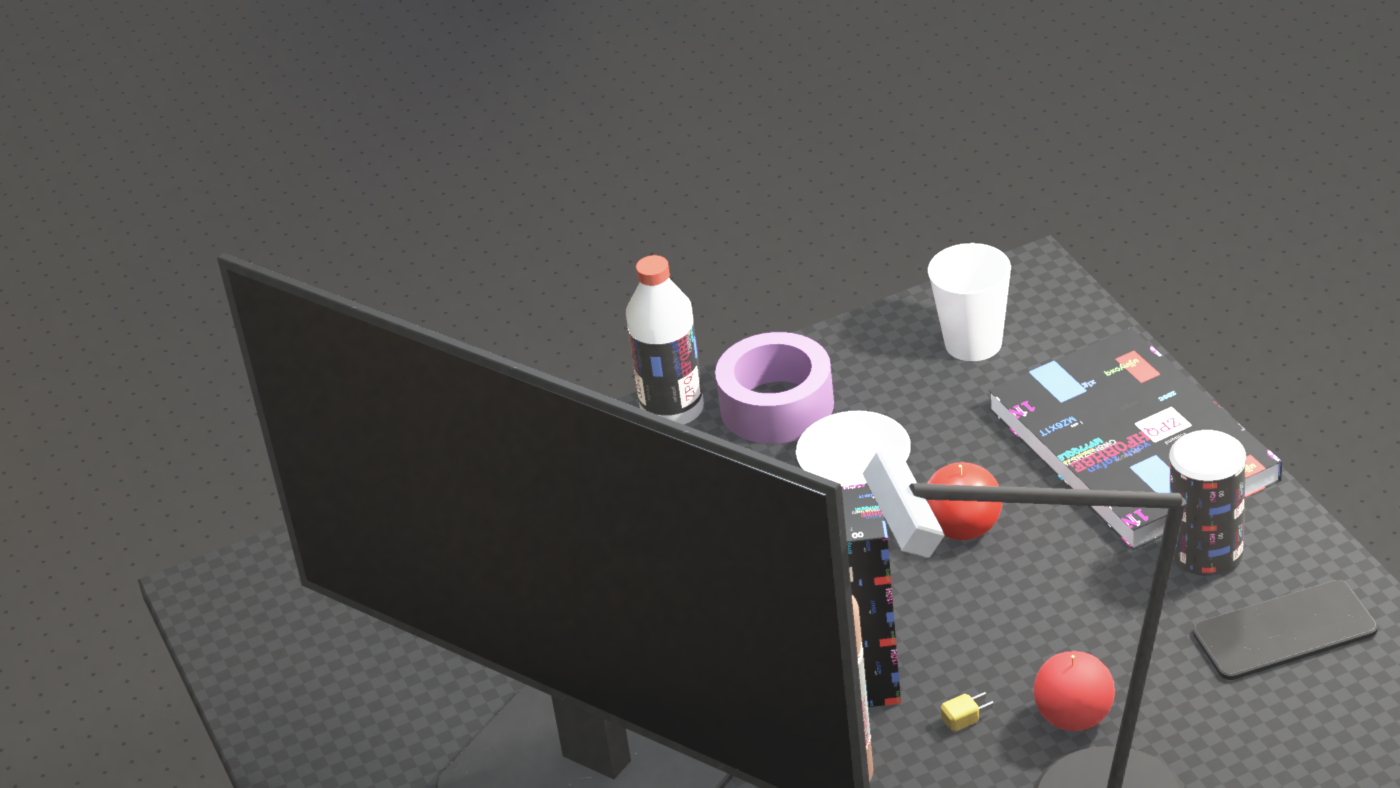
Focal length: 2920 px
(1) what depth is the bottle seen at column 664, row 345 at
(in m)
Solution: Roughly 2.78 m.
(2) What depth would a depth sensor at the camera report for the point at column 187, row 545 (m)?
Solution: Its depth is about 3.94 m.
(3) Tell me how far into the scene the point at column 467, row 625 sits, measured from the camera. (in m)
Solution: It's 2.46 m away.
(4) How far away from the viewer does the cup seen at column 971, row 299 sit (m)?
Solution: It's roughly 2.81 m from the lens.
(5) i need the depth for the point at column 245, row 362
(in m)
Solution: Around 2.42 m.
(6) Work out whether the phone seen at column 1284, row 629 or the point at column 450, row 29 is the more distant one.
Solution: The point at column 450, row 29 is more distant.
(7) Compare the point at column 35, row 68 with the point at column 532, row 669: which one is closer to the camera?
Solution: The point at column 532, row 669 is closest.
